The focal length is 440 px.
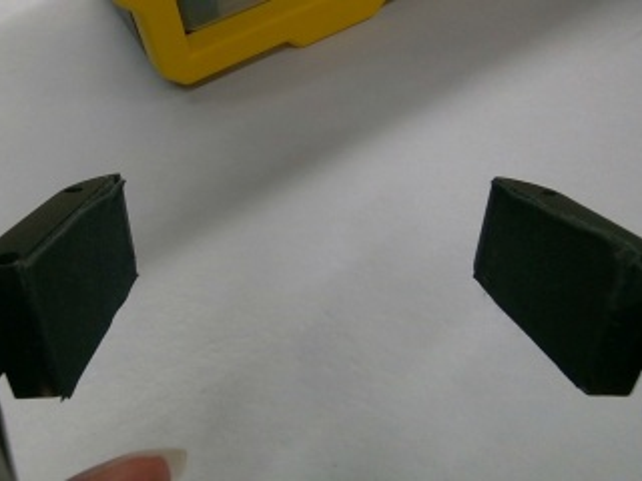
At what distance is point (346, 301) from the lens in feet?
0.545

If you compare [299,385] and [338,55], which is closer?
[299,385]

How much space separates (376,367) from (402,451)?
2.7cm

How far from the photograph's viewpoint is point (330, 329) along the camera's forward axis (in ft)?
0.526

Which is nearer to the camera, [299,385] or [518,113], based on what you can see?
[299,385]

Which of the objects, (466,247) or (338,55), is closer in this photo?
(466,247)

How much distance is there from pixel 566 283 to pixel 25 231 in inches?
3.77

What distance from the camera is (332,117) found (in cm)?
21.3

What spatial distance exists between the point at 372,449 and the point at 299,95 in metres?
0.164

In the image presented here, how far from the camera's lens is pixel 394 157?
0.201 meters

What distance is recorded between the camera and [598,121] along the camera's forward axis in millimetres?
213

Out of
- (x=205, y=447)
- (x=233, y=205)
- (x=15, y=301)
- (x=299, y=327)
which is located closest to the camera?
(x=15, y=301)

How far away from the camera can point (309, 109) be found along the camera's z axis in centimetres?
21.6

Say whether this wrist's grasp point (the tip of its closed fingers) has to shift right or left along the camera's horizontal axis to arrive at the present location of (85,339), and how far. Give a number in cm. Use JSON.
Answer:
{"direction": "left", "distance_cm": 3.9}

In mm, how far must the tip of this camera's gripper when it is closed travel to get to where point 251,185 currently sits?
90

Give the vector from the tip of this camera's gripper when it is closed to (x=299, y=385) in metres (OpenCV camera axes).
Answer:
(-0.002, 0.055, 0.042)

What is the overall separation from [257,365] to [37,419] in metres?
0.078

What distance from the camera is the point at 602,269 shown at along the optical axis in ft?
0.245

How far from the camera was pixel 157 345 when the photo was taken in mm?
155

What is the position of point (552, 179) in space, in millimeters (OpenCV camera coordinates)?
(99, -26, 196)

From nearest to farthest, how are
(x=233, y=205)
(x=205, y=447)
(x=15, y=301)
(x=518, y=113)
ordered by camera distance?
(x=15, y=301), (x=205, y=447), (x=233, y=205), (x=518, y=113)

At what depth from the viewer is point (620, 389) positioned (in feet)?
0.259

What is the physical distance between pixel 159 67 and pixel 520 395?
7.89 inches

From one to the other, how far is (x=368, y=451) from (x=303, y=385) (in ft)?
0.095

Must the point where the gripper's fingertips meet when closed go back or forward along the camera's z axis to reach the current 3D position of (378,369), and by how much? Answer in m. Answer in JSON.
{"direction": "forward", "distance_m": 0.046}

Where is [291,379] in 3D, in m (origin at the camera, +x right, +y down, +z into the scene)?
(-0.010, 0.048, 0.151)

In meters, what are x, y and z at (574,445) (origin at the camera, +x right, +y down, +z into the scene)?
(0.079, 0.065, 0.144)
